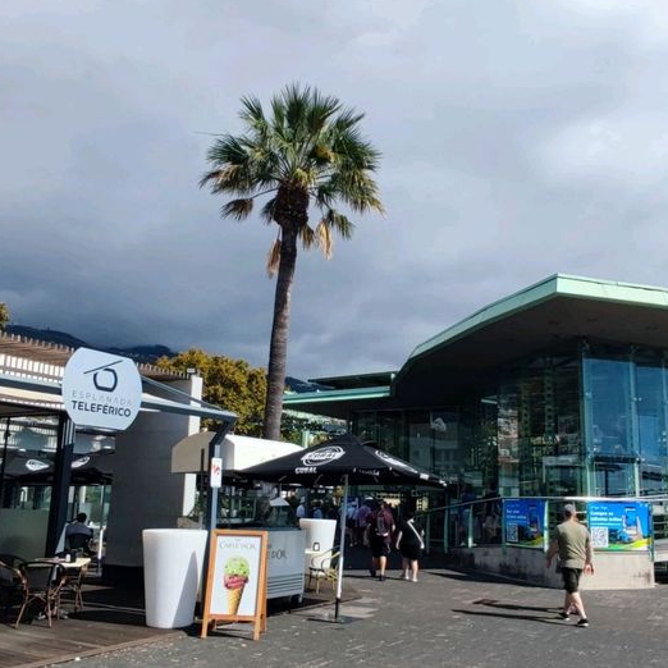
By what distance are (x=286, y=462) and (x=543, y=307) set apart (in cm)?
788

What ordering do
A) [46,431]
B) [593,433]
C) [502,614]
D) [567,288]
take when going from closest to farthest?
[502,614] < [46,431] < [567,288] < [593,433]

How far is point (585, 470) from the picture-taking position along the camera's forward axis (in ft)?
57.6

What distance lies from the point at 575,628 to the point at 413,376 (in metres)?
13.6

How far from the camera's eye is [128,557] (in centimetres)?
1367

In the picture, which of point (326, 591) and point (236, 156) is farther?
point (236, 156)

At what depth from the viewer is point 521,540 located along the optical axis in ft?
47.8

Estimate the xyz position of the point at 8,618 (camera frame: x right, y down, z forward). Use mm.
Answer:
(-4008, 3507, 8959)

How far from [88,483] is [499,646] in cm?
1214

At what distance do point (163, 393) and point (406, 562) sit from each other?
19.2ft

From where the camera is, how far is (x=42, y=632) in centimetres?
823

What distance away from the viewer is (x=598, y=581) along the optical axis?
13.2m

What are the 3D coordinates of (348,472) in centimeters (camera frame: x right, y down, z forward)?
(20, 189, 989)

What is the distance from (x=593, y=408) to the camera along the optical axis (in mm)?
17865

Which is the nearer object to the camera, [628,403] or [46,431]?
[46,431]

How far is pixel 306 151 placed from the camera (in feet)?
54.4

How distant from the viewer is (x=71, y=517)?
18747 millimetres

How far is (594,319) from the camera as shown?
1662 centimetres

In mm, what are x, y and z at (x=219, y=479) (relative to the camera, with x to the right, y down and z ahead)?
(-1493, 1897, 9502)

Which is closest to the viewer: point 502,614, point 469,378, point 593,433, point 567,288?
point 502,614

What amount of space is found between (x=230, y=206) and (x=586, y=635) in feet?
39.0

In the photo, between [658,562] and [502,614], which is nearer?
[502,614]

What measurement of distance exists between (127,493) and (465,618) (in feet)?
24.0
